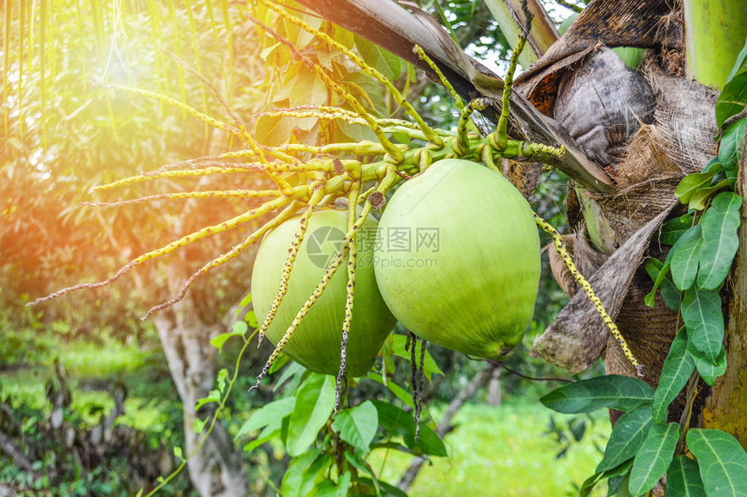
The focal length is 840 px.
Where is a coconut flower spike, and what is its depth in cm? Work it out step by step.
Pixel: (349, 288)
Opposite edges: (335, 414), (356, 182)
Apparent size = sqrt((356 - 335)^2 + (414 - 182)^2) = 233 px
Physical size ≈ 23.9 cm
Depth = focal length * physical size / apparent size = 840 * 23.9 / 233 = 86.2 cm
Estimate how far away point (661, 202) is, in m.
1.010
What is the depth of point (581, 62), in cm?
111.9
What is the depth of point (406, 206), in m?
0.855
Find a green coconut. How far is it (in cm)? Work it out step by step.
Pixel: (460, 258)
Opposite edges: (436, 162), (486, 357)
Apparent size = sqrt((486 - 436)^2 + (357 - 162)^2) = 201 px
Physical size ≈ 20.0 cm
Depth = focal length * physical size / apparent size = 840 * 20.0 / 201 = 83.6 cm
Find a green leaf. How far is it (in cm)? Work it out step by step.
Pixel: (599, 394)
Opposite edges: (539, 400), (652, 389)
Apparent size = sqrt((652 - 539)^2 + (400 - 389)^2) = 114 px
Physical size ≈ 13.9 cm
Depth = focal length * physical size / apparent size = 840 * 13.9 / 114 = 102.4 cm
